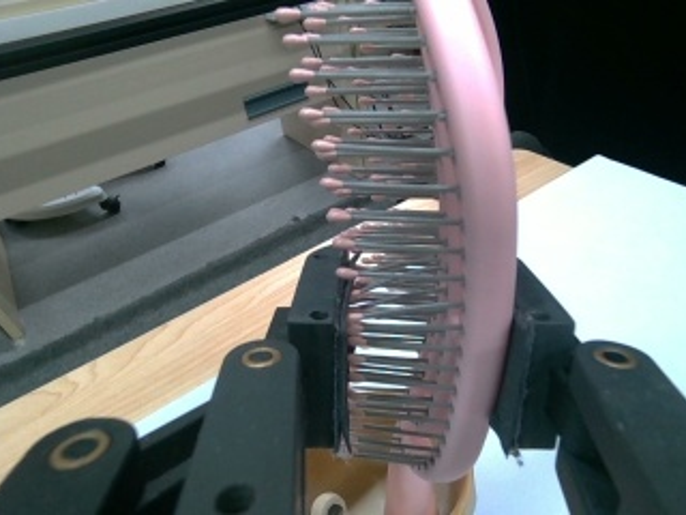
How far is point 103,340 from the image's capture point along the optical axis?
4.085 ft

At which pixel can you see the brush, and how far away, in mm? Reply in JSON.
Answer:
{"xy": [464, 215], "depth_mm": 72}

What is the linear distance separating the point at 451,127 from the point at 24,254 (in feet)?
6.163

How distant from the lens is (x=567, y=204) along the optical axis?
0.405 m

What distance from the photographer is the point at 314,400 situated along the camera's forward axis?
0.082 meters

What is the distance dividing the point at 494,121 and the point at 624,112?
1.306 meters

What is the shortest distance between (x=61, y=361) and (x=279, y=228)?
0.704 metres

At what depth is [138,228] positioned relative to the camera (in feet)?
5.376

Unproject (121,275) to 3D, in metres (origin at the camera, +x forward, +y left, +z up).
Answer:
(1.444, 0.677, -0.056)

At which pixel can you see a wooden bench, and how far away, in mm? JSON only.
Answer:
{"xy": [67, 138], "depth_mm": 1134}

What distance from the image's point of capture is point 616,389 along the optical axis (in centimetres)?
6.2

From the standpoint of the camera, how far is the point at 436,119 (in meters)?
0.073

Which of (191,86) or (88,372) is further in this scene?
(191,86)

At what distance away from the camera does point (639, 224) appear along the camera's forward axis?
1.221 ft

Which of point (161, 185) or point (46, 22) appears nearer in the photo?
point (46, 22)

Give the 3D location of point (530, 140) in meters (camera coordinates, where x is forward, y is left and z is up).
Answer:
(1.444, -0.593, 0.369)

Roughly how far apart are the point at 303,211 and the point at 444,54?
1535mm

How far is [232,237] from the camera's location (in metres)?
1.523

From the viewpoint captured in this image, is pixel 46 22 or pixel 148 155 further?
pixel 148 155
